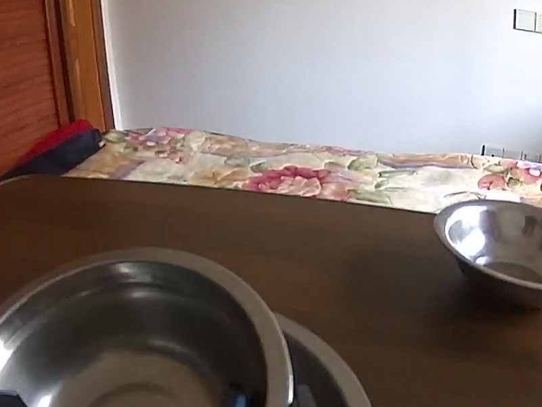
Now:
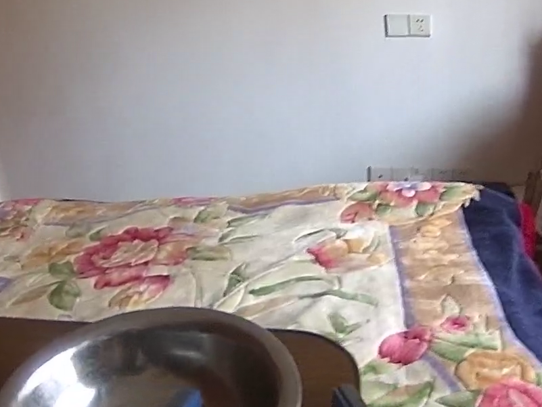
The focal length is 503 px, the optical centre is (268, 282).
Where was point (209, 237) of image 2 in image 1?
[365, 183]
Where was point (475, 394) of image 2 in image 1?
out of view
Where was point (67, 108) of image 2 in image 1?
[204, 51]
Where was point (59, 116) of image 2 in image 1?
[196, 57]
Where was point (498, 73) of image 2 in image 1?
out of view
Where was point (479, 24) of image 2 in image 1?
out of view
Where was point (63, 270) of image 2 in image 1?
hidden
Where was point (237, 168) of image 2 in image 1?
[363, 129]
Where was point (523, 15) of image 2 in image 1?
out of view
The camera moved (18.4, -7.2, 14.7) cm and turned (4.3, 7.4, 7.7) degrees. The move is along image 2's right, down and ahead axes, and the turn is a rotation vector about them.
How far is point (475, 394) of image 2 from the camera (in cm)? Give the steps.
Match in image 1: out of view, so can't triangulate
Depth by eye ≈ 58.3 cm
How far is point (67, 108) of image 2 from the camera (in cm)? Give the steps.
Match in image 1: (204, 51)
Lens distortion: too large to triangulate
Depth by eye ≈ 197.3 cm
